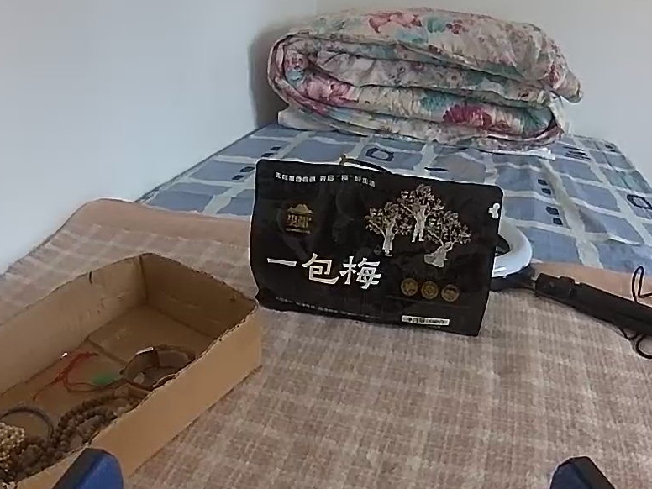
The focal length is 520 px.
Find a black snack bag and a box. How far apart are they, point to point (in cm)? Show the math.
Black snack bag: pixel (366, 244), depth ≈ 49.0 cm
Box: pixel (133, 304), depth ≈ 50.3 cm
Gap in the image plane ≈ 24.4 cm
Depth gap = 50.3 − 49.0 = 1.3 cm
Total distance = √(gap in the image plane² + depth gap²) = √(24.4² + 1.3²) = 24.4 cm
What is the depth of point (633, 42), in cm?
127.8
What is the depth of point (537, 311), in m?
0.54
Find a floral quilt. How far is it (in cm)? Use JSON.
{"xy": [441, 76], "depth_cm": 110.7}
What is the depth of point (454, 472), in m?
0.36
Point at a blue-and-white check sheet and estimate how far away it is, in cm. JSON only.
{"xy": [581, 202], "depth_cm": 91.0}
